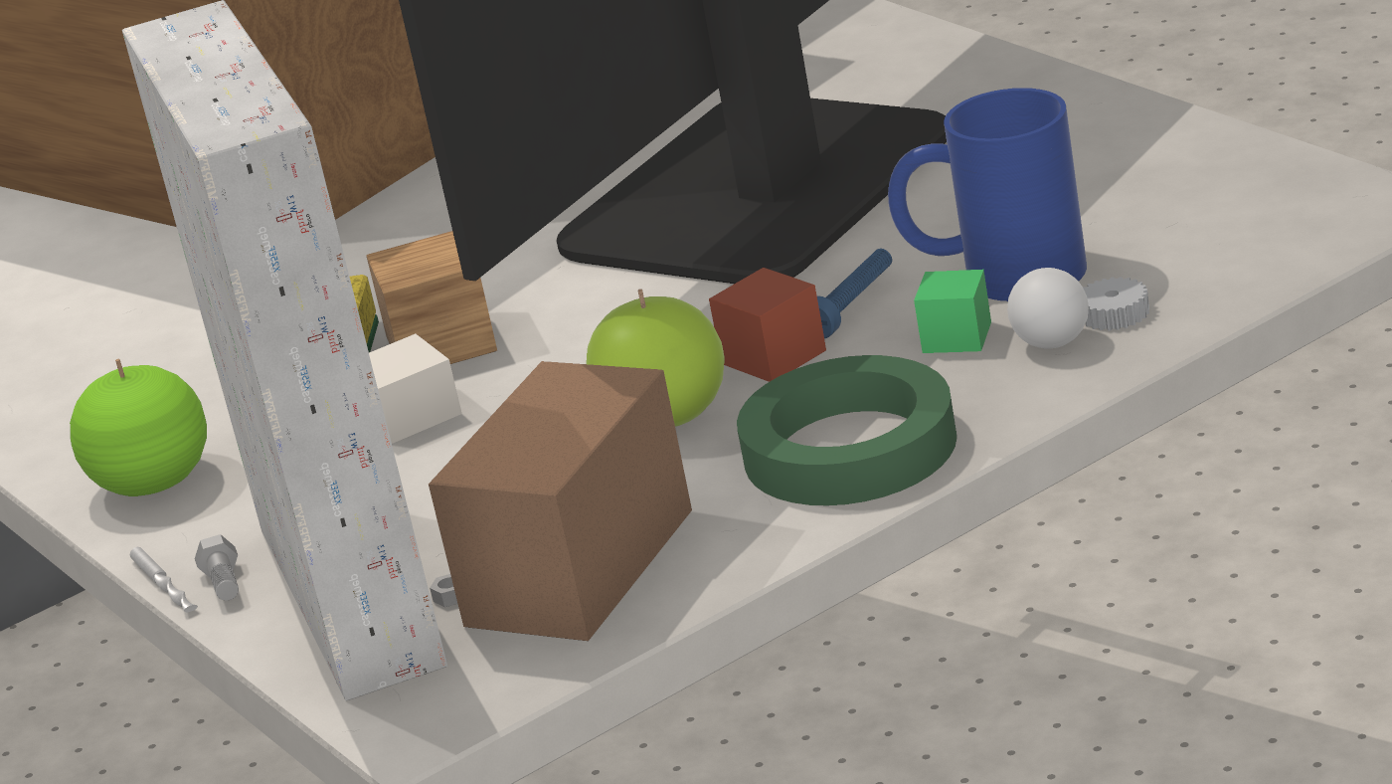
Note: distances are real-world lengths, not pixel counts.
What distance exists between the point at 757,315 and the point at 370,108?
0.414 m

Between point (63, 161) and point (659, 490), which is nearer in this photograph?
point (659, 490)

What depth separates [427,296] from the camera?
5.929ft

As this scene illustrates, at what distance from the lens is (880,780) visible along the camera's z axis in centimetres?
275.5

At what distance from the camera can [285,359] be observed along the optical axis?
1458 mm

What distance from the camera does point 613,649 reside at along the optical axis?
1.541 m

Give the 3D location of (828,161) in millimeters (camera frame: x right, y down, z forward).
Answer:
(80, -139, 1955)

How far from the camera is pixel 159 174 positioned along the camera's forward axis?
6.719ft

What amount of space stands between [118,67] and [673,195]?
0.363 m

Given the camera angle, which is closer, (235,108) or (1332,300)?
(235,108)

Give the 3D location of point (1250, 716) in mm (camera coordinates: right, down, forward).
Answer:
(469, 275, 2742)

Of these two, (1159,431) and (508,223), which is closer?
(508,223)

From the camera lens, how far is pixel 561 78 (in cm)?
177.0

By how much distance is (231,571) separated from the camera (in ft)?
5.392

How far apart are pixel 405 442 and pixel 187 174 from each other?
0.320 metres

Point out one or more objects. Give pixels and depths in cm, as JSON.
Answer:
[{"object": "bolt", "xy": [219, 565], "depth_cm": 164.6}, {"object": "monitor", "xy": [613, 91], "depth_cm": 181.3}]

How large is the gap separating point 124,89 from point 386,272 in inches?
11.89

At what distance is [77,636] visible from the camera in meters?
3.199
